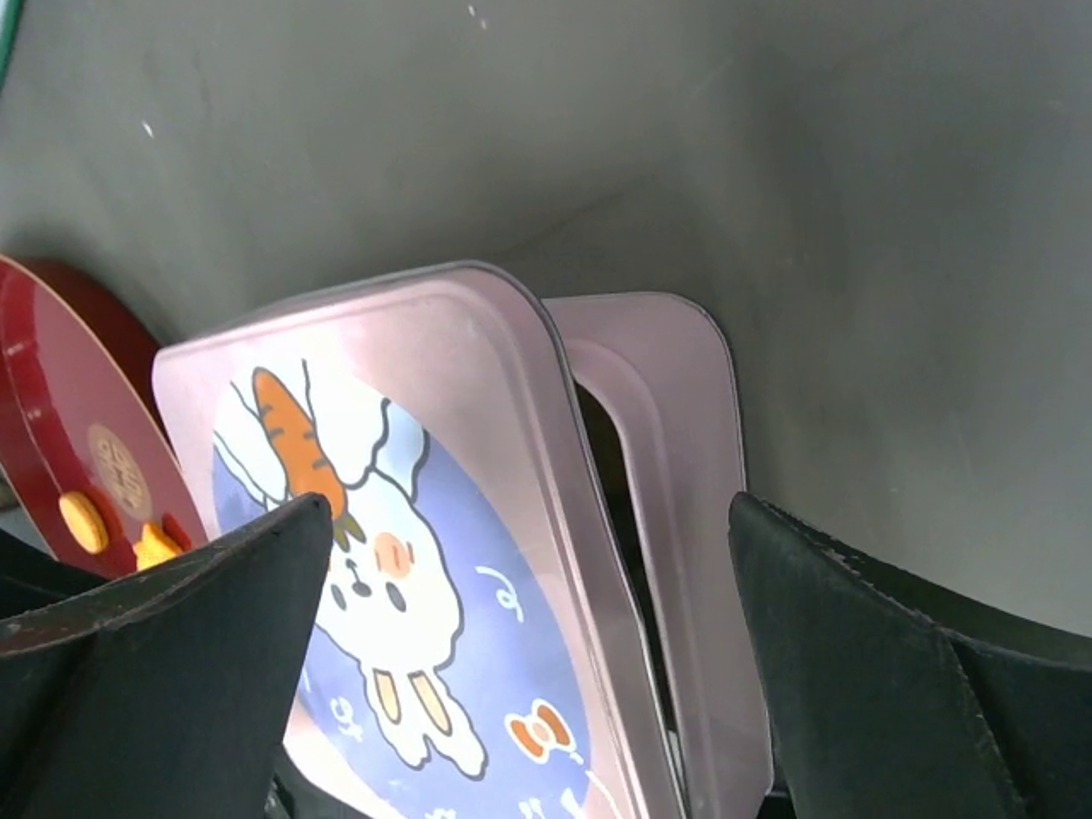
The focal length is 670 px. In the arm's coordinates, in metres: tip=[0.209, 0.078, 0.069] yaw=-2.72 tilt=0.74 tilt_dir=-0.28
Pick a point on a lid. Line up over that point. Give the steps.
Lid: at (475, 683)
Spot straight below the gripper: (529, 505)
Error right in the image: about -0.012 m
Error up in the image: about -0.056 m
Image right, in the arm's axes = (cos(yaw), sin(yaw)) = (cos(-2.72), sin(-2.72)) = (-0.912, -0.409)
Image up, in the arm's axes = (-sin(yaw), cos(yaw)) = (0.409, -0.912)
Move = error right * image right + error up * image up = -0.012 * (-0.912, -0.409) + (-0.056) * (0.409, -0.912) = (-0.012, 0.056) m
Target = tip + move = (0.209, 0.078) + (-0.012, 0.056) = (0.197, 0.134) m
Distance to move = sqrt((-0.012)^2 + 0.056^2) = 0.057 m
Lined up before the move (within 0.02 m)? 0.057 >= 0.02, so no
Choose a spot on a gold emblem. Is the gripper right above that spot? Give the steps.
Gold emblem: at (115, 464)
Spot straight below the gripper: (529, 505)
Error right in the image: about -0.370 m
Error up in the image: about -0.131 m (as if seen from straight overhead; perspective puts the point's pixel above the landing spot)
Image right, in the arm's axes = (cos(yaw), sin(yaw)) = (cos(-2.72), sin(-2.72)) = (-0.912, -0.409)
Image up, in the arm's axes = (-sin(yaw), cos(yaw)) = (0.409, -0.912)
Move = error right * image right + error up * image up = -0.370 * (-0.912, -0.409) + (-0.131) * (0.409, -0.912) = (0.284, 0.271) m
Target = tip + move = (0.209, 0.078) + (0.284, 0.271) = (0.493, 0.349) m
Distance to move = sqrt(0.284^2 + 0.271^2) = 0.393 m
Lined up (within 0.02 m)? 0.393 >= 0.02, so no
